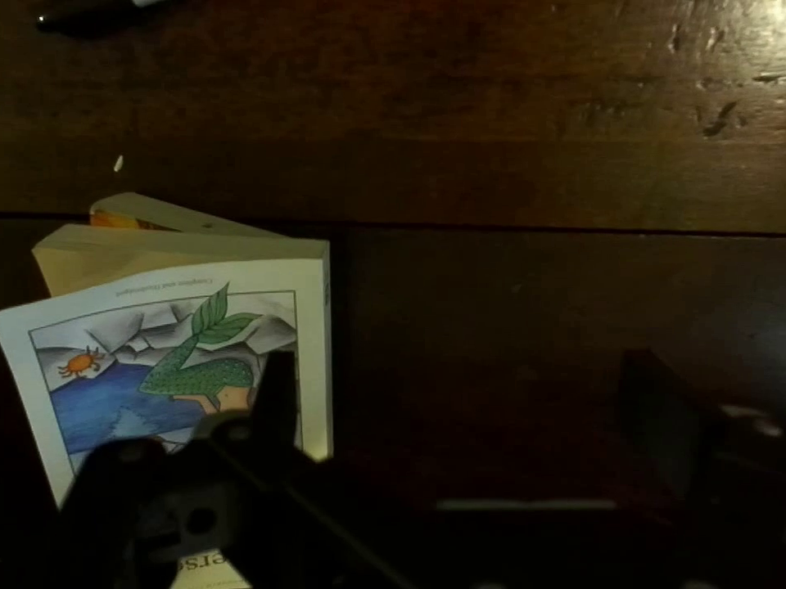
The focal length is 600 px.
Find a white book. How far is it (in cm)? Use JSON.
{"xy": [135, 352], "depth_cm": 24.6}
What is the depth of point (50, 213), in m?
0.330
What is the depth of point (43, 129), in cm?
31.1
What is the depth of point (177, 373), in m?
0.257
